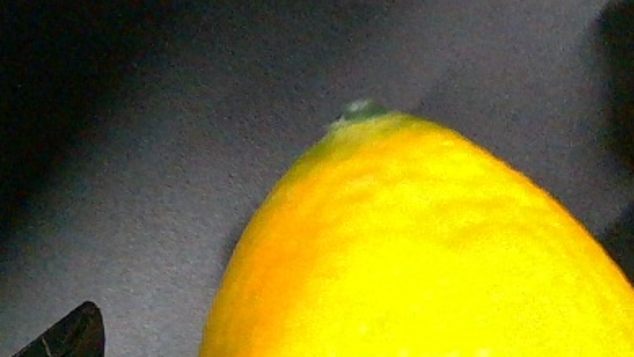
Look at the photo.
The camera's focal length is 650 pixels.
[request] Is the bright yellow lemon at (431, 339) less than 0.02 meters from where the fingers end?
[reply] no
